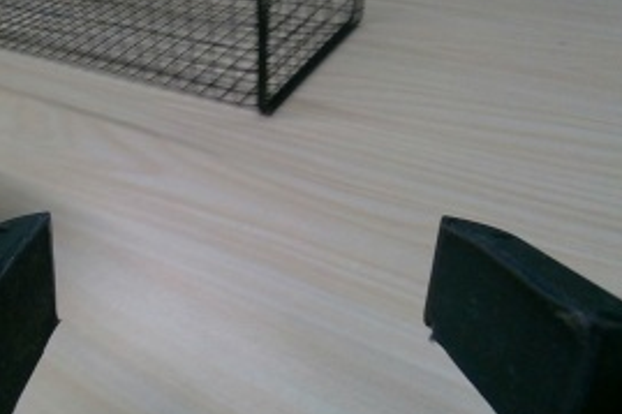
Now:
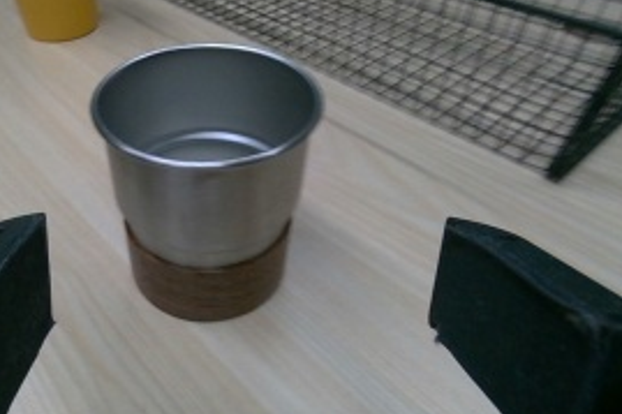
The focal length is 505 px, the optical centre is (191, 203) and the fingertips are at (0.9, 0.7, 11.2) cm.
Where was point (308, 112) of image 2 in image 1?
out of view
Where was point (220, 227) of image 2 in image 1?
out of view
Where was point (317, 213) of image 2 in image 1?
[43, 194]
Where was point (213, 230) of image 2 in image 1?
out of view
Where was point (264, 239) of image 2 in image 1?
out of view
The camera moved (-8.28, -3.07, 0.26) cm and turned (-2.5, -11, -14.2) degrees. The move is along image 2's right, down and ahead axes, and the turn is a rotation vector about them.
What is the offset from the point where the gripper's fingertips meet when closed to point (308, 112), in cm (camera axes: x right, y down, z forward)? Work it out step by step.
Same point in image 1: out of view, so can't triangulate
Estimated depth: about 17.1 cm
Right of the camera = (x - centre x) * depth / focal length = (308 - 191) * 17.1 / 505 = 4.0 cm
Down from the camera = (y - centre y) * depth / focal length = (112 - 203) * 17.1 / 505 = -3.1 cm
Offset = (right, down, depth) - fingertips = (4.0, -3.1, 17.1) - (0.9, 0.7, 11.2) = (3.1, -3.8, 5.9) cm
Between the fingers? no
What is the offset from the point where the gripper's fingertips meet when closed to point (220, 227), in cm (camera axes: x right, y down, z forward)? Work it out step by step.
Same point in image 1: out of view, so can't triangulate
Estimated depth: about 16.4 cm
Right of the camera = (x - centre x) * depth / focal length = (220 - 191) * 16.4 / 505 = 0.9 cm
Down from the camera = (y - centre y) * depth / focal length = (227 - 203) * 16.4 / 505 = 0.8 cm
Offset = (right, down, depth) - fingertips = (0.9, 0.8, 16.4) - (0.9, 0.7, 11.2) = (0.0, 0.1, 5.2) cm
Between the fingers? no
